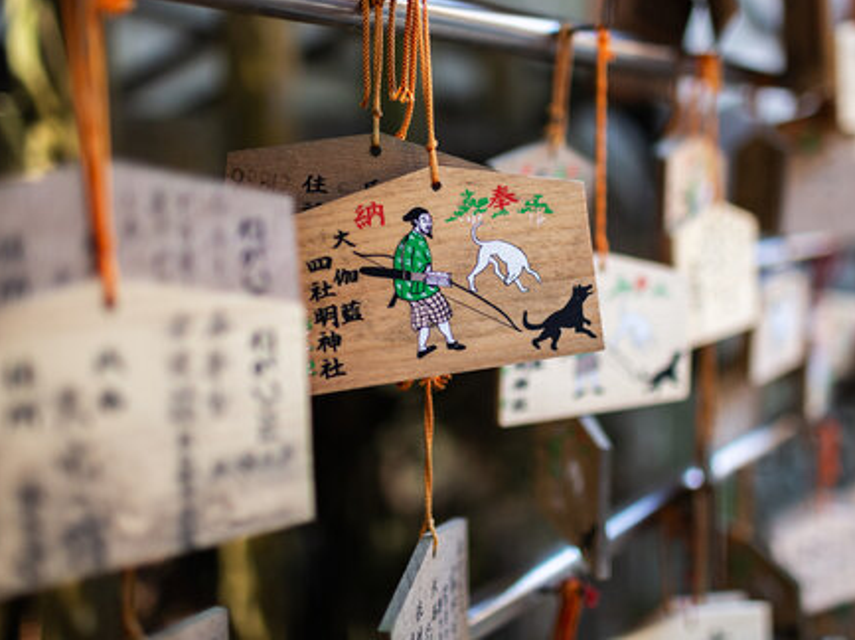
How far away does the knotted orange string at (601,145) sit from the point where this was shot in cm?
about 56.7 cm

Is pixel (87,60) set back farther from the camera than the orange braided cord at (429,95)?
nope

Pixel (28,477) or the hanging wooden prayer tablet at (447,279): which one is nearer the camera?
pixel (28,477)

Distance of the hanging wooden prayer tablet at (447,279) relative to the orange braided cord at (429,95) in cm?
about 8.4 cm

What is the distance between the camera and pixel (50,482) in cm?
about 33.8 cm

